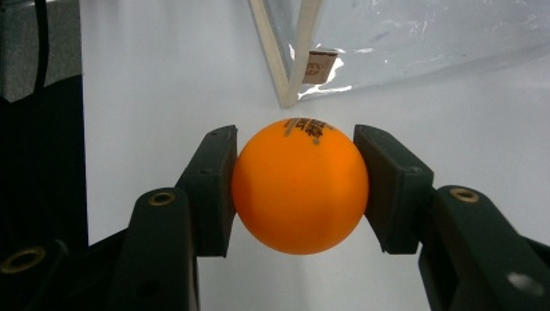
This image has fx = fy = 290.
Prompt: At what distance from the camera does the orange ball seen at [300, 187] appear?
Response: 8.3 cm

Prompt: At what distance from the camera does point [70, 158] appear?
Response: 34.5 cm

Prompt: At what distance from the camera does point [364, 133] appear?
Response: 10.0 cm

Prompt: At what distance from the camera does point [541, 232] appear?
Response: 19.3 cm

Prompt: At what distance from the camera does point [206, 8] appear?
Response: 24.8 cm

